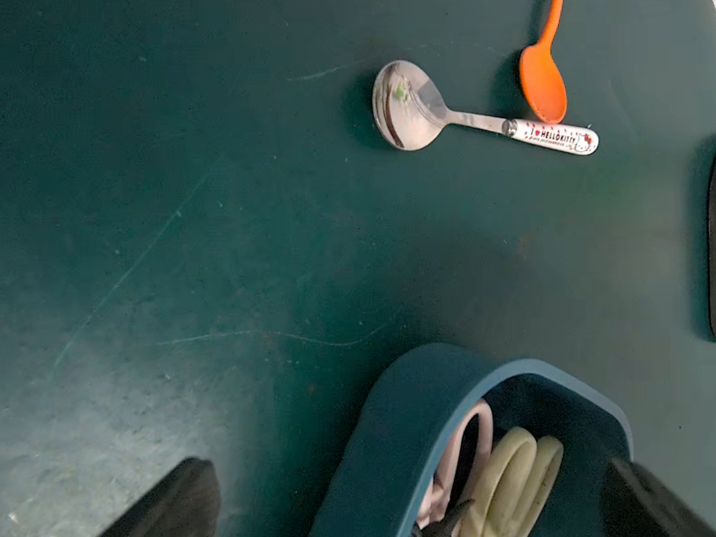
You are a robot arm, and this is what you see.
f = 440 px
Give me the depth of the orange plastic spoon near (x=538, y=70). 251 mm.
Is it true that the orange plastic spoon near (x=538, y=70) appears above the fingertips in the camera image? Yes.
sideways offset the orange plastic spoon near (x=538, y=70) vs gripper Right by 72 mm.
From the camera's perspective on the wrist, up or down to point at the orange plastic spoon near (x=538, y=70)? Up.
